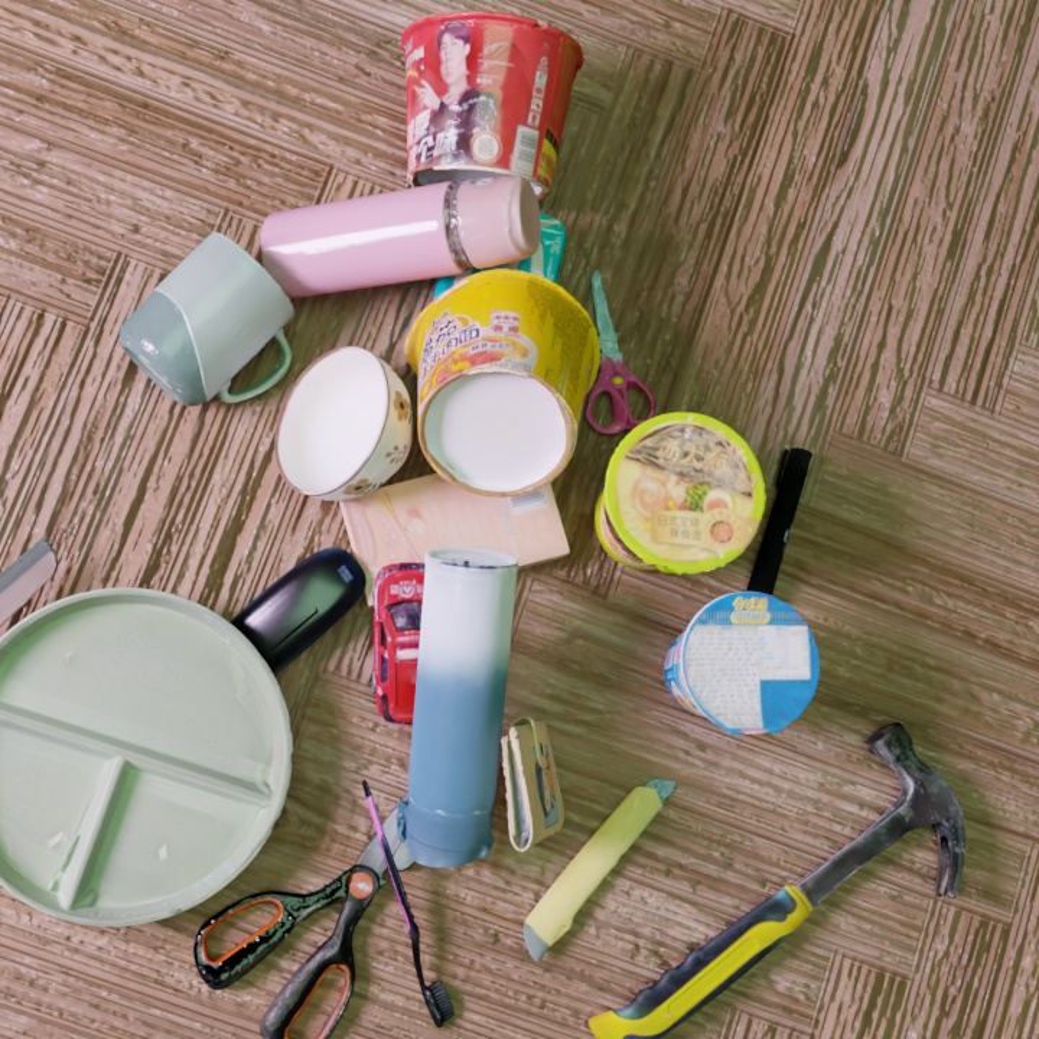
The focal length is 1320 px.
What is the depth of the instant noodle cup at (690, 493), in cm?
96.1
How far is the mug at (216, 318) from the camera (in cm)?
97.1
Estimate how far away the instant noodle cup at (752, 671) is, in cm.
95.5
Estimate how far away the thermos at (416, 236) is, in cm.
96.3
